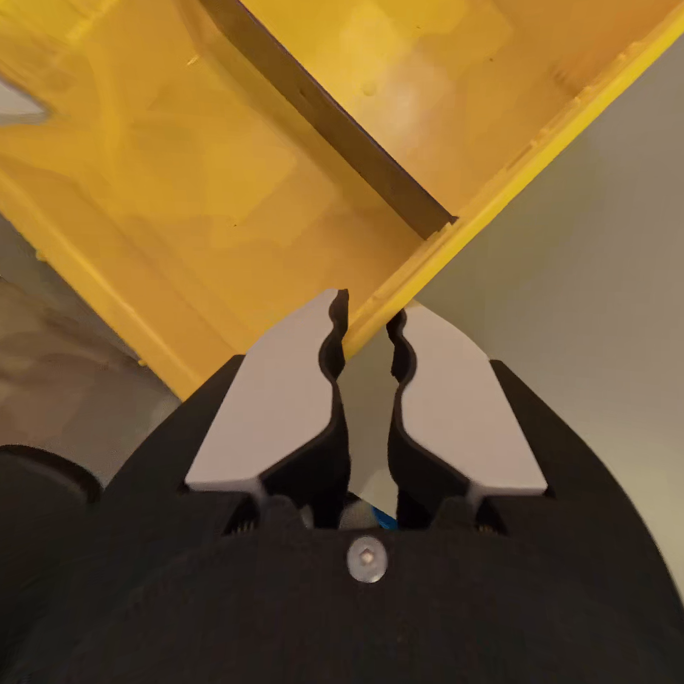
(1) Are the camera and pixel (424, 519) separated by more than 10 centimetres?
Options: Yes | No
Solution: Yes
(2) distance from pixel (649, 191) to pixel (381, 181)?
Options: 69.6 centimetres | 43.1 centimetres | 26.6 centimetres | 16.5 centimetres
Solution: 16.5 centimetres
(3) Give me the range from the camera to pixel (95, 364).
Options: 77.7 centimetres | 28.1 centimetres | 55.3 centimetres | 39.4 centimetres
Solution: 28.1 centimetres
